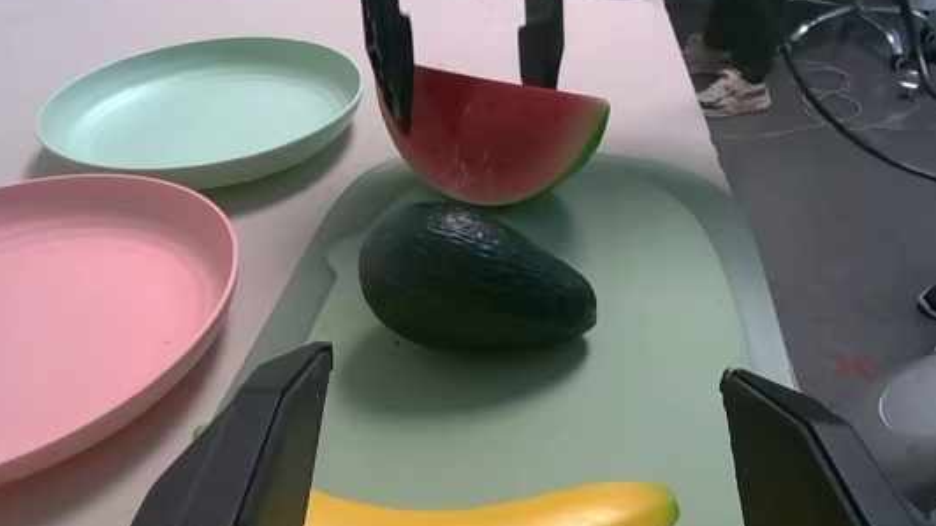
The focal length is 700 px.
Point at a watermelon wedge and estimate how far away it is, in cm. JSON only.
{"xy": [491, 143], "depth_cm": 31.2}
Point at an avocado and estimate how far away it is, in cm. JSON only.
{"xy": [453, 278], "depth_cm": 22.9}
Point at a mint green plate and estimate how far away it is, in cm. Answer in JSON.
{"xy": [210, 113], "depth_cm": 42.7}
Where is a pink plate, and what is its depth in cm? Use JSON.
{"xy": [69, 296], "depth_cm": 29.3}
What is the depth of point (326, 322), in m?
0.286
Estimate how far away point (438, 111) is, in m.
0.318
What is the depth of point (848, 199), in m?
1.882
